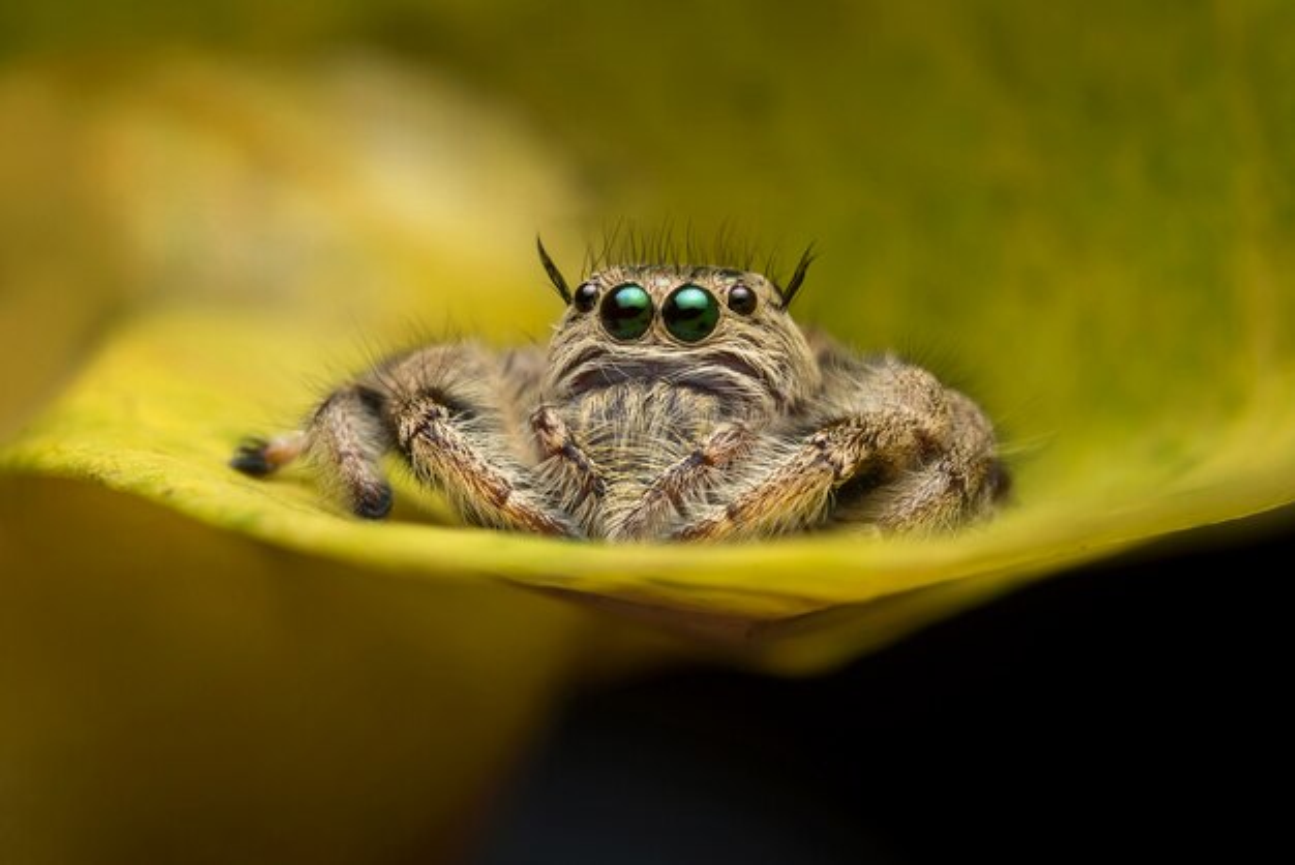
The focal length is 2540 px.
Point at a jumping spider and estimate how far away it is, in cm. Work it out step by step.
Location: (660, 425)
Opposite edges: (245, 443), (989, 425)
Apparent size = √((989 - 245)² + (443 - 425)²) = 744 px
Real size ≈ 1.2 cm
Distance from the camera = focal length · real size / apparent size = 2540 · 1.2 / 744 = 4.1 cm
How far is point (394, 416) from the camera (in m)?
0.043
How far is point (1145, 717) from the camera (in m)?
0.052
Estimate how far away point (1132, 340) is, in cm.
4.8
